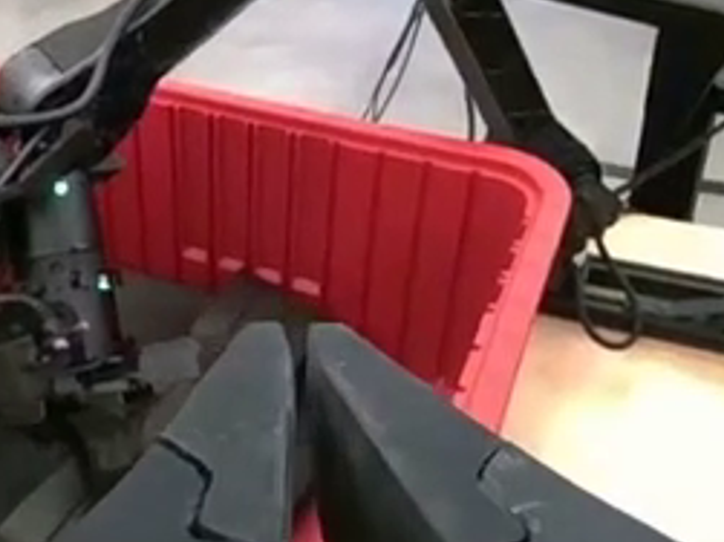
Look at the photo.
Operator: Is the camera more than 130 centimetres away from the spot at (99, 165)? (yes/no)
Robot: No
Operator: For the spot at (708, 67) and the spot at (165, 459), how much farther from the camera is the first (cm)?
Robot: In this image, the spot at (708, 67) is behind the spot at (165, 459) by roughly 104.2 centimetres.
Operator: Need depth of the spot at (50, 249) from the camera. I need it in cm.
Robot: The distance from the camera to the spot at (50, 249) is 49.8 centimetres.
